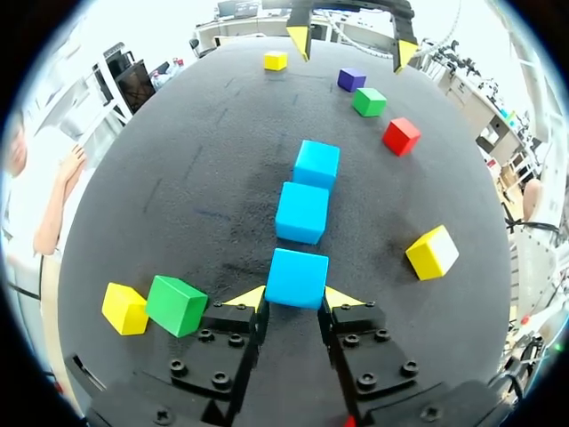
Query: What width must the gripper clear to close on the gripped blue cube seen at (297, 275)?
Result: approximately 0.03 m
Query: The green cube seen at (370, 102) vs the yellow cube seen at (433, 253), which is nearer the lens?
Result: the yellow cube
